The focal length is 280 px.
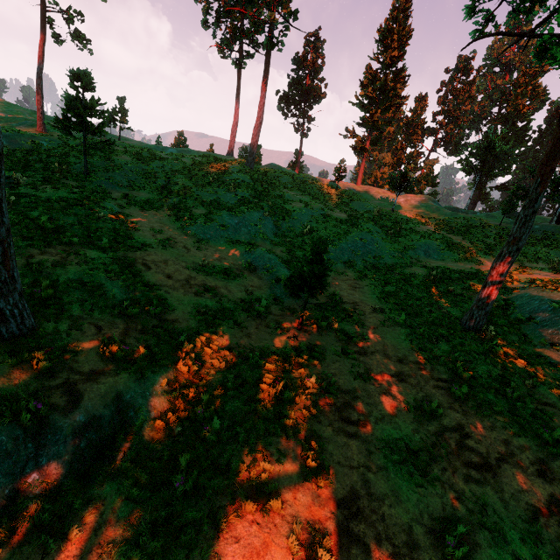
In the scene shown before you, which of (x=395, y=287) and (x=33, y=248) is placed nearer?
(x=33, y=248)

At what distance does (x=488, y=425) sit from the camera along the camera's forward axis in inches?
316

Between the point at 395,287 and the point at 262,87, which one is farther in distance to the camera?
the point at 262,87

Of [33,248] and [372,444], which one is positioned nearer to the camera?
[372,444]

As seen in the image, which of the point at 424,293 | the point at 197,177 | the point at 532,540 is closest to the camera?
the point at 532,540

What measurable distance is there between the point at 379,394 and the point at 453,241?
20.3 metres

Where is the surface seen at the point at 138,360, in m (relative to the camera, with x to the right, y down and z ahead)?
(-3.54, 2.03, 7.02)

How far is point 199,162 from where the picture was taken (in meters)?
29.2

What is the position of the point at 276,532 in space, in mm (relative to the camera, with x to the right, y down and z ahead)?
(-52, 4289, 4758)

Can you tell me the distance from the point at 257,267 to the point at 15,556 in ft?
38.7

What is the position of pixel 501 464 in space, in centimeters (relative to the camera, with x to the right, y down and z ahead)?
(553, 459, 698)

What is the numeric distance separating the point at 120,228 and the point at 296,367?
36.4ft

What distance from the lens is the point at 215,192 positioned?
2291cm

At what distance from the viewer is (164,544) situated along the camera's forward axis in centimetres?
425

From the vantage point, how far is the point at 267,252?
1505 centimetres

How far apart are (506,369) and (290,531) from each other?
9.67 metres

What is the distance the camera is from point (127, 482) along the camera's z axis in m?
4.93

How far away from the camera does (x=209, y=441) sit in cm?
588

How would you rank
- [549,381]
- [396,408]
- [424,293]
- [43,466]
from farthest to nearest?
[424,293] > [549,381] > [396,408] > [43,466]

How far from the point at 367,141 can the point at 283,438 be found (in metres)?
45.0

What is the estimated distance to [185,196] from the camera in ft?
69.7

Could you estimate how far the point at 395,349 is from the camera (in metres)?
10.6

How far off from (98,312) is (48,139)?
27734 mm
